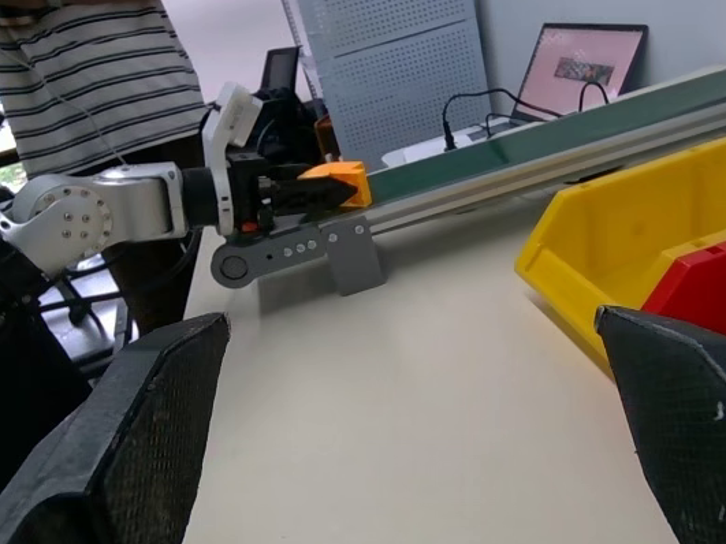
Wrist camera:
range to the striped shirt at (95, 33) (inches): 35.7
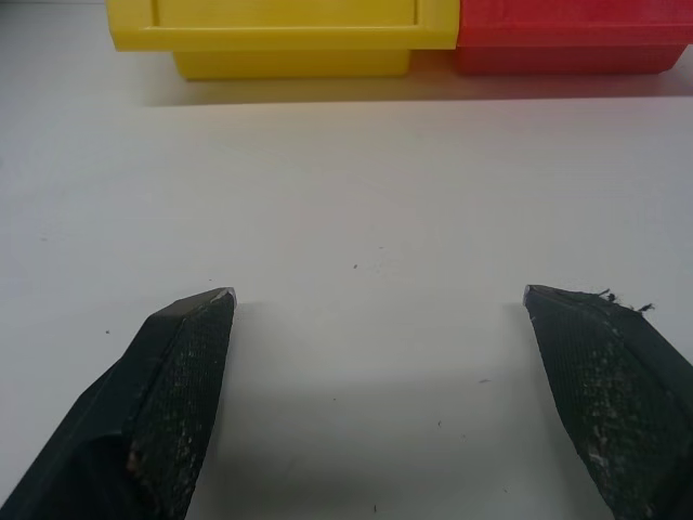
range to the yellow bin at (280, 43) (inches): 5.7
